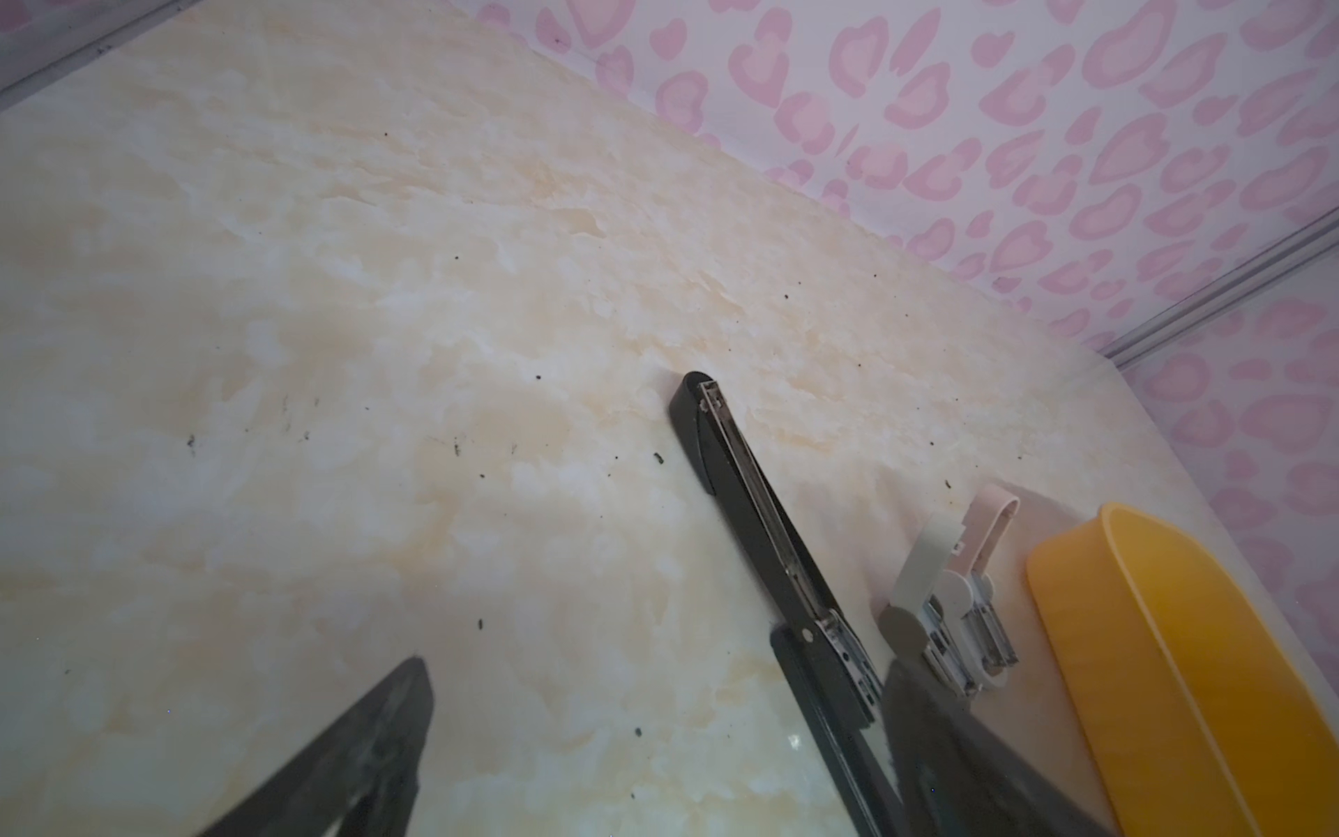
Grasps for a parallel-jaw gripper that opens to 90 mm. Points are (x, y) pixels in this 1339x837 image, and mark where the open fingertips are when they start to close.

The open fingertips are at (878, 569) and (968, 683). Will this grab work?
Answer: No

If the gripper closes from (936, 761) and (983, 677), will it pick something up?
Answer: No

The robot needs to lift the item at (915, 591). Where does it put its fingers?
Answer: [[893, 661], [946, 594]]

